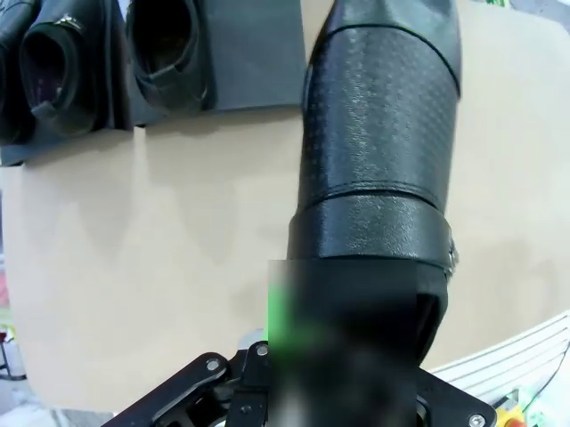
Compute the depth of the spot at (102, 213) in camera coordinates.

39.2 cm

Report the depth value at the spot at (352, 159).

10.7 cm

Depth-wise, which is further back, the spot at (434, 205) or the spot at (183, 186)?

The spot at (183, 186)

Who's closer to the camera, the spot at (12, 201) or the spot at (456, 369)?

The spot at (12, 201)

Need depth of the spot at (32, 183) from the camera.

39.4 cm

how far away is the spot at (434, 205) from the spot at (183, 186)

34.7 cm

